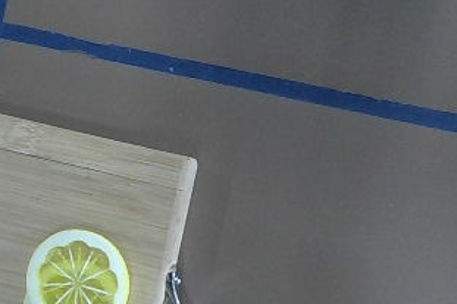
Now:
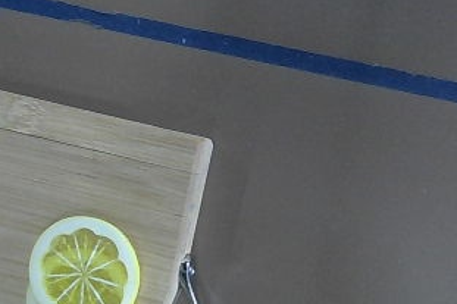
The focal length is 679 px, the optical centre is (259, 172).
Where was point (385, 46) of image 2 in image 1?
[354, 74]
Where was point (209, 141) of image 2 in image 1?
[193, 160]
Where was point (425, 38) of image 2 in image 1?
[390, 67]
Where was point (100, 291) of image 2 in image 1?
[92, 299]
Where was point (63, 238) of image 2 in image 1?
[59, 250]
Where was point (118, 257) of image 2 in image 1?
[109, 267]
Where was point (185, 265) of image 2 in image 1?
[171, 274]
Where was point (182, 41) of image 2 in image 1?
[170, 70]
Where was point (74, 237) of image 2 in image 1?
[68, 248]
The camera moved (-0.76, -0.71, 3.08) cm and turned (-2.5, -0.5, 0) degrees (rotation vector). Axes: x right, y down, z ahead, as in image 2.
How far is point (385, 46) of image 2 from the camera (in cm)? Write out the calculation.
In image 1: (354, 74)
Lens distortion: small
Without the rotation = (354, 74) rotated by (2.5, 0.5, 0) degrees = (361, 43)
Disparity in x = 361 - 385 = -24 px
Pixels from centre = 361 - 259 = 102 px
Depth = (focal length * move right - pixels from centre * move ahead) / disparity = (679 * (-0.76) - 102 * 3.08) / (-24) = (-516.04 - 314.16) / (-24) = -830.2 / (-24) = 34.6 cm
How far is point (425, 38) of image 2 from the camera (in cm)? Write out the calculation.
In image 1: (390, 67)
Lens distortion: small
Without the rotation = (390, 67) rotated by (2.5, 0.5, 0) degrees = (397, 36)
Disparity in x = 397 - 425 = -28 px
Pixels from centre = 397 - 259 = 138 px
Depth = (focal length * move right - pixels from centre * move ahead) / disparity = (679 * (-0.76) - 138 * 3.08) / (-28) = (-516.04 - 425.04) / (-28) = -941.08 / (-28) = 33.6 cm
